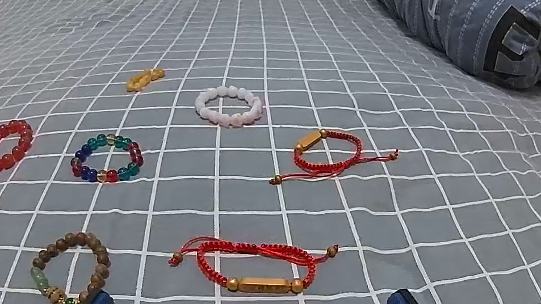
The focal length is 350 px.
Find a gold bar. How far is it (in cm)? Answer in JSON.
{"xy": [246, 284], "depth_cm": 20.2}
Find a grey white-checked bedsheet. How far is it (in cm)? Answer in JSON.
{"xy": [529, 217], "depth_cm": 24.7}
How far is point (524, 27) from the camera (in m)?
0.35
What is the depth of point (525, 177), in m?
0.28
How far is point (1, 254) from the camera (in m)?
0.21
